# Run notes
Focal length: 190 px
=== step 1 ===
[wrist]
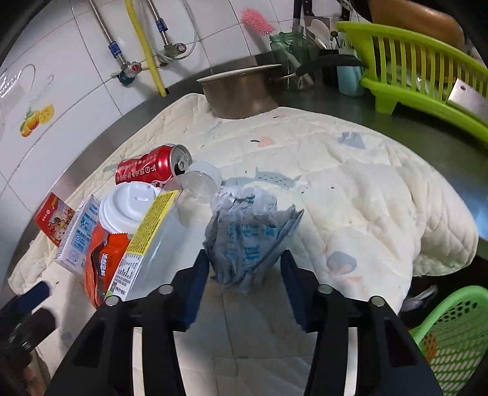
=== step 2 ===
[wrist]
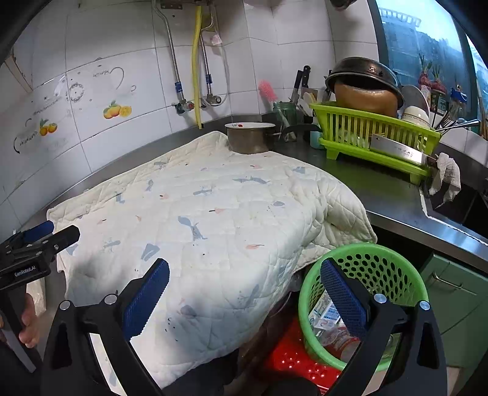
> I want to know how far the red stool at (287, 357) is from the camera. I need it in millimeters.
It's roughly 364 mm from the lens.
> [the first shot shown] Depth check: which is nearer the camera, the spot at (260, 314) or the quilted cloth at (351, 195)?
I'd say the spot at (260, 314).
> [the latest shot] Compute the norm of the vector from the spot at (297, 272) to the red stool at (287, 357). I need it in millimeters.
Close to 260 mm.
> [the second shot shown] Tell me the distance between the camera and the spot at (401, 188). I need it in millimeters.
It's roughly 378 mm from the lens.
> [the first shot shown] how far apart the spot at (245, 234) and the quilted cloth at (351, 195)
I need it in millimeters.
Around 111 mm.
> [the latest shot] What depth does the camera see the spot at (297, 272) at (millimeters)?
Estimated at 535 mm.
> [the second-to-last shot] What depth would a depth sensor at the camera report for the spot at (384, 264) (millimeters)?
It's 106 mm away.
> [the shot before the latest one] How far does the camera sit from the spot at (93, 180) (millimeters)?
The camera is 315 mm from the spot at (93, 180).
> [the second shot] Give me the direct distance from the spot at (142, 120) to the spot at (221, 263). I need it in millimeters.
550 mm
